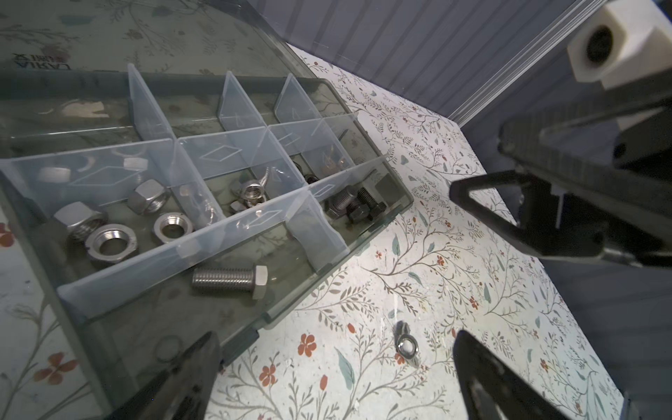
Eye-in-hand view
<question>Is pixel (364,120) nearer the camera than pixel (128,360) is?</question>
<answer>no</answer>
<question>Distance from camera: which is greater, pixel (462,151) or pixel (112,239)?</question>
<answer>pixel (462,151)</answer>
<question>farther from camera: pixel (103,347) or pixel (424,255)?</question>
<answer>pixel (424,255)</answer>
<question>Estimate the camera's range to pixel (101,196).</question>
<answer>about 15.3cm</answer>
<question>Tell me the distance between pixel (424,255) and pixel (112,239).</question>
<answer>about 33.0cm</answer>
